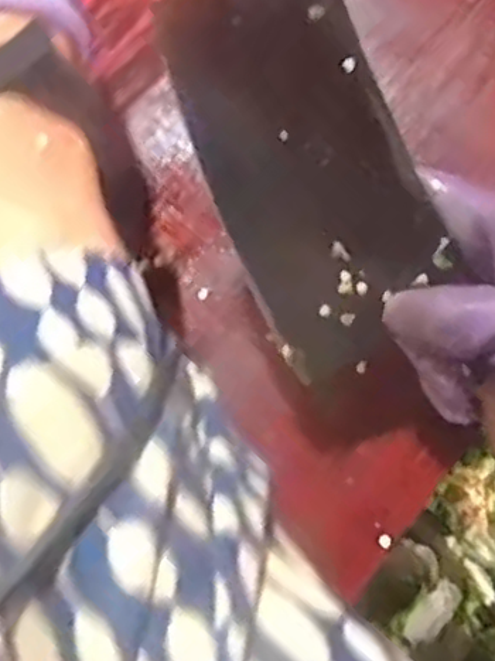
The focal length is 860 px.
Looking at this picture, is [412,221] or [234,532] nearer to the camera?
[234,532]

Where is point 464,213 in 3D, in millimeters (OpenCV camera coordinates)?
(81, -44, 313)

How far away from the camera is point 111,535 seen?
0.174 meters

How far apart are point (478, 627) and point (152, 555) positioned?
47.1cm

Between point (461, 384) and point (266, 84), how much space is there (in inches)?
5.27

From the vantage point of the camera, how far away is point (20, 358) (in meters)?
0.198

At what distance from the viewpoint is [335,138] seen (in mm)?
316

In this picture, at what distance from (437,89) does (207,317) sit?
15.3cm

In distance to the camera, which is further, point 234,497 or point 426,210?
point 426,210

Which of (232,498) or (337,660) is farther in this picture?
(232,498)

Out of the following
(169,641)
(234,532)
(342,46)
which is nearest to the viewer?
(169,641)

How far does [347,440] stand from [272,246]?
0.304ft

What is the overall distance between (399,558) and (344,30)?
38.3cm

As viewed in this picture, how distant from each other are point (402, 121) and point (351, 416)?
14.0 centimetres

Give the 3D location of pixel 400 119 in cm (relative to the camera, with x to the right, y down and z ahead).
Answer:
(7.2, -9.9, 39.1)

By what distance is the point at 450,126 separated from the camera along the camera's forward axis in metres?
0.388

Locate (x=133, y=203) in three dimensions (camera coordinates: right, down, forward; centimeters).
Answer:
(-5.3, -6.0, 41.0)

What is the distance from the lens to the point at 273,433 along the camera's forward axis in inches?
14.42

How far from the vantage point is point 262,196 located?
1.058 feet

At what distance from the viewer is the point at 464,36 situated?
1.300ft

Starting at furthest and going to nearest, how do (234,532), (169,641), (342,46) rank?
(342,46), (234,532), (169,641)

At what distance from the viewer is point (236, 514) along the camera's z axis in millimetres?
183

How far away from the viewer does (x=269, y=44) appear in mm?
308
